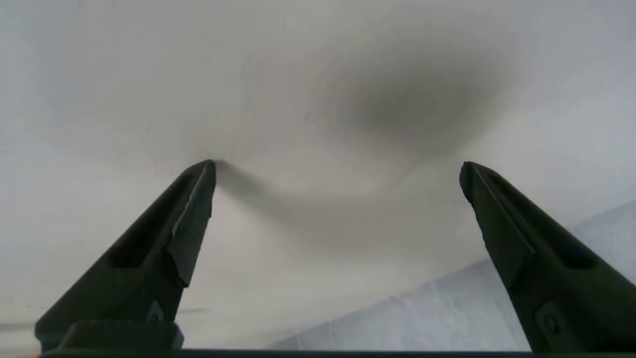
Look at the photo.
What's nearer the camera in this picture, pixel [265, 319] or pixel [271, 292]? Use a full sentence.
Of pixel [271, 292] and pixel [265, 319], the one nearer the lens is pixel [271, 292].
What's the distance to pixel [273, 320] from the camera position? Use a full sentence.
From where the picture was taken, pixel [273, 320] is about 0.436 m away.
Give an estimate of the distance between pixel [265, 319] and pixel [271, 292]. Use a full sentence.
The real-world distance between pixel [265, 319] and pixel [271, 292] is approximately 0.117 m.
